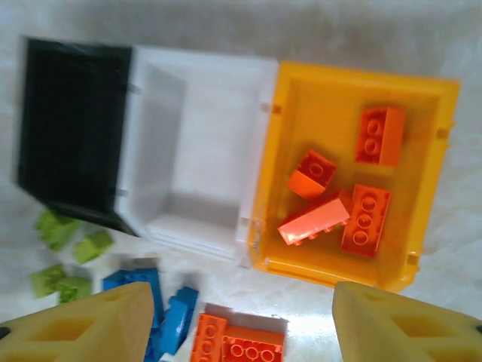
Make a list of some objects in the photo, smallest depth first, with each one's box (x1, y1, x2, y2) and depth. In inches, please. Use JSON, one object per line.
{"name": "red toy brick", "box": [278, 189, 352, 245], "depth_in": 9.8}
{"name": "red toy brick", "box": [355, 107, 405, 167], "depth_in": 10.1}
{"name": "red toy brick", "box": [287, 150, 337, 200], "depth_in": 10.7}
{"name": "red toy brick", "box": [341, 185, 391, 258], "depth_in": 10.8}
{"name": "orange plastic bin", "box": [248, 63, 459, 291], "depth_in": 11.2}
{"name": "red toy brick", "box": [222, 326, 285, 362], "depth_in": 12.1}
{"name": "blue toy brick", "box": [160, 287, 198, 354], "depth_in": 12.3}
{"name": "red toy brick", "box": [190, 313, 227, 362], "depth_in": 12.4}
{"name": "white plastic bin", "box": [115, 47, 278, 261], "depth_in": 12.6}
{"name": "green toy brick", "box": [73, 232, 114, 264], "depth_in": 13.1}
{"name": "blue toy brick", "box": [102, 268, 164, 328], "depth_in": 13.1}
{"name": "green toy brick", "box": [35, 209, 81, 251], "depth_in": 13.4}
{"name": "green toy brick", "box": [30, 265, 66, 298], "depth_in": 14.0}
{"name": "green toy brick", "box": [58, 277, 92, 304], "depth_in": 14.2}

